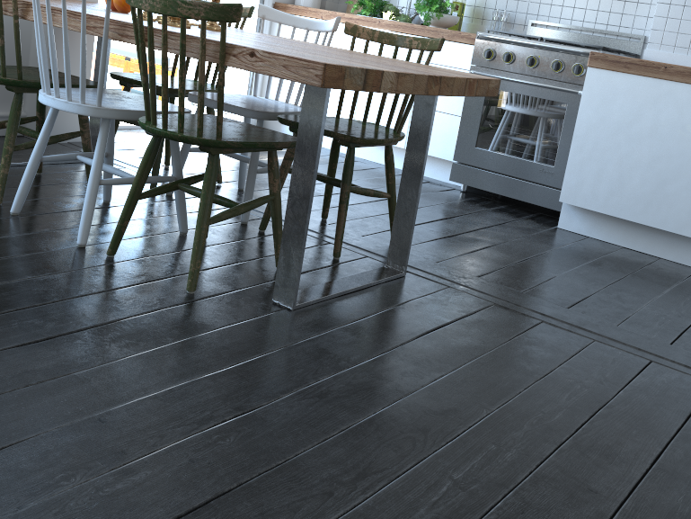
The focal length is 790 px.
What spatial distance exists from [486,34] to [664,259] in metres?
1.46

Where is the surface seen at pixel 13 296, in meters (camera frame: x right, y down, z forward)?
(-0.86, 0.09, 2.08)

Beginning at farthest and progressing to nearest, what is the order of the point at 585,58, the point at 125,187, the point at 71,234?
the point at 585,58, the point at 125,187, the point at 71,234

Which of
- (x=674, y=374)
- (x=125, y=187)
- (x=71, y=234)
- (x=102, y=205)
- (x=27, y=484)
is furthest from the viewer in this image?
(x=125, y=187)

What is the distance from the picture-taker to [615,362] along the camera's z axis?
7.57 feet

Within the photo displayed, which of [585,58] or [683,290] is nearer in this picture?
[683,290]

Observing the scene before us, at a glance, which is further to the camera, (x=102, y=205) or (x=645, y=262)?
(x=645, y=262)

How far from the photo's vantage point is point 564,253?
3.46 m

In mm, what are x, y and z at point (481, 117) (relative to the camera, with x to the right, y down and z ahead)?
(736, -768, 4220)

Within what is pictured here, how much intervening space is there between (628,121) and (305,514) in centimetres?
279

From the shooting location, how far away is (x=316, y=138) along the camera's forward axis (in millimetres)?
2157

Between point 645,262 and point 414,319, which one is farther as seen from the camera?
point 645,262

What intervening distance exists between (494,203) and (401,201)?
65.3 inches

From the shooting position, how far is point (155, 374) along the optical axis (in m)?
1.80

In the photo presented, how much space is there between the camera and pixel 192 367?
1.86 metres

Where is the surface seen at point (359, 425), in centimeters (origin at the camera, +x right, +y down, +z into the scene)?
(3, 35, 173)

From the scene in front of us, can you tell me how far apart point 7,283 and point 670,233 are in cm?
282

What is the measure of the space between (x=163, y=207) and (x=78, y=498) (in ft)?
6.23

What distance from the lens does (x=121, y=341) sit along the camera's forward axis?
6.37 ft

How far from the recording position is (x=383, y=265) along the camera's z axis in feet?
9.35

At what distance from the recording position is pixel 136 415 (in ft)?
5.32

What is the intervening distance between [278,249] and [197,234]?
0.37 m

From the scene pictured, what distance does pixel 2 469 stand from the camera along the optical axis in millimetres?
1391
